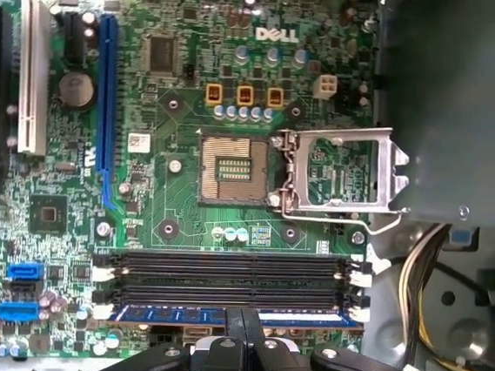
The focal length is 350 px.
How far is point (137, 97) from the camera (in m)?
0.207
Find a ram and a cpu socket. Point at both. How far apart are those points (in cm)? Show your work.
Ram: at (182, 315), depth: about 19.6 cm
Cpu socket: at (234, 170), depth: about 21.1 cm
Gap across the image: about 9.0 cm
Depth gap = 21.1 - 19.6 = 1.5 cm
Distance = sqrt(gap across the image^2 + depth gap^2) = sqrt(9.0^2 + 1.5^2) = 9.1 cm
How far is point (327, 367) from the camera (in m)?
0.105
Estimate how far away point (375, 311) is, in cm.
23.0
